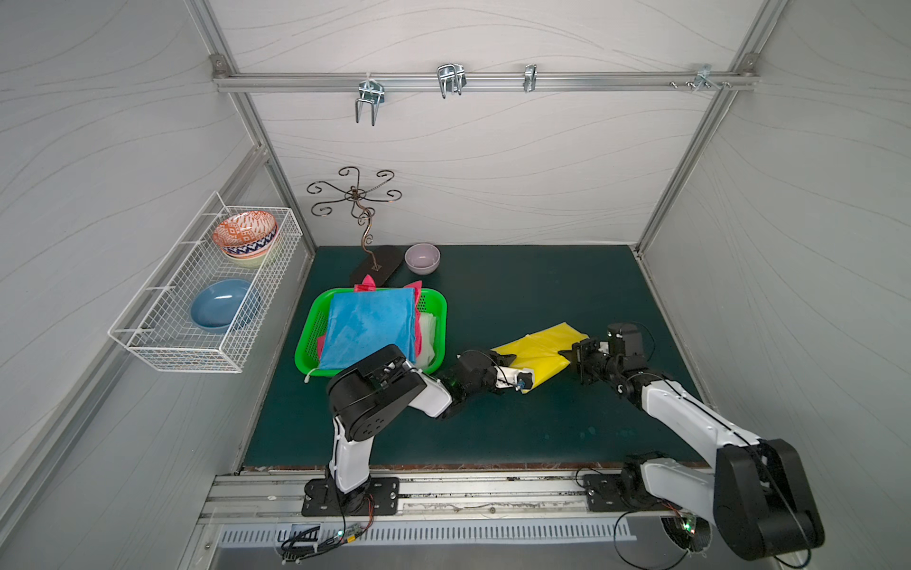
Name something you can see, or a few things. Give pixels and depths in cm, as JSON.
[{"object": "aluminium base rail", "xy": [496, 498], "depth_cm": 76.2}, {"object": "small purple bowl", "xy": [422, 260], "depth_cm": 116.1}, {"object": "brown metal jewelry stand", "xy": [364, 213], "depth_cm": 98.5}]
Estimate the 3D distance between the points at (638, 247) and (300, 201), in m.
1.171
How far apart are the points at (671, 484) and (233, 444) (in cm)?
94.3
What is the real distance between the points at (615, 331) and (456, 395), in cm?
35.8
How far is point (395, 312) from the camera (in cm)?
94.9
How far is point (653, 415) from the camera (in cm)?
60.6
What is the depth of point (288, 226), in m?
0.770
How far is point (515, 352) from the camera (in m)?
0.917
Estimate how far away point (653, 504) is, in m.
0.740
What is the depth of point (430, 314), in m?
1.007
